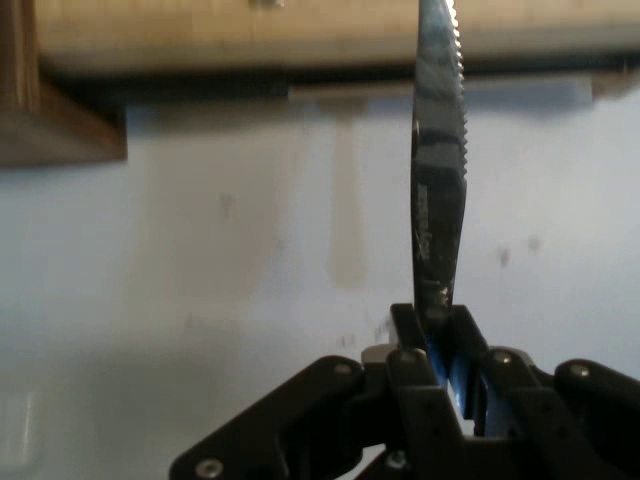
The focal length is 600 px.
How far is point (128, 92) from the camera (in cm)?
32.3
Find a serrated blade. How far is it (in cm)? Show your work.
Location: (438, 184)
Edges: (411, 166), (464, 166)
Apparent size = 464 - 411 = 53 px
True size ≈ 1.4 cm
Distance from the camera = focal length * true size / apparent size = 600 * 1.4 / 53 = 15.8 cm
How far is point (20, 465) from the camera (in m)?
0.36
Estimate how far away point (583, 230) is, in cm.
37.9
